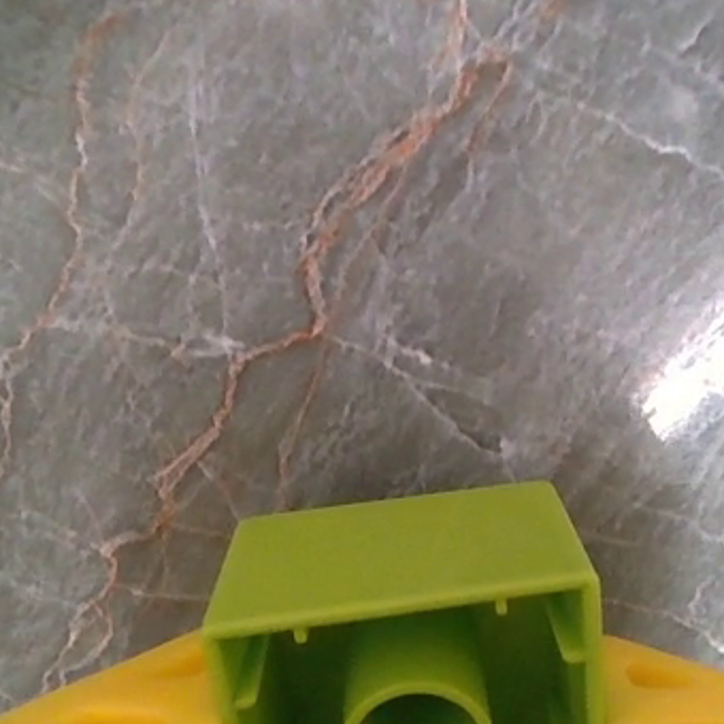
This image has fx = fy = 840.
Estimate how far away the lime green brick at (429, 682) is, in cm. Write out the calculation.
Physical size ≈ 3.1 cm
Opposite edges: (218, 691), (601, 676)
Size in pixels = sqrt((601 - 218)^2 + (691 - 676)^2) = 383 px
Distance = focal length * physical size / size in pixels = 840 * 3.1 / 383 = 6.8 cm
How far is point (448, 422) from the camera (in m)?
0.087
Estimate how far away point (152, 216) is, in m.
0.080
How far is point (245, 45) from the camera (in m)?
0.076
